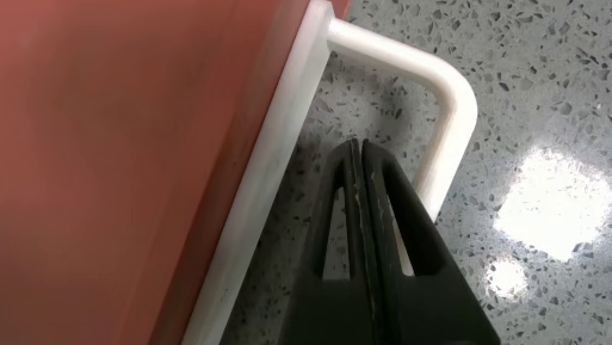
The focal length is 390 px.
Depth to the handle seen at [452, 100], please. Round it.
About 4 inches.
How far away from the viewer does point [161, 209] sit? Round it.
About 3 inches.
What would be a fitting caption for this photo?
A black gripper reaches toward a white handle on a reddish object.
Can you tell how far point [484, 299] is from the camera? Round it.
About 6 inches.
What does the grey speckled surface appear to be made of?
It looks like polished terrazzo or a similar speckled stone.
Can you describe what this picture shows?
Dark gripper fingers point down at a white, rounded-corner handle beside a large reddish surface, above a shiny grey speckled surface with bright reflections.
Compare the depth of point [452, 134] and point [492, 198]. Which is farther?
Point [492, 198].
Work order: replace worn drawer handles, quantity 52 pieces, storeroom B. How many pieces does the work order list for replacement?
The work order lists 52 pieces.
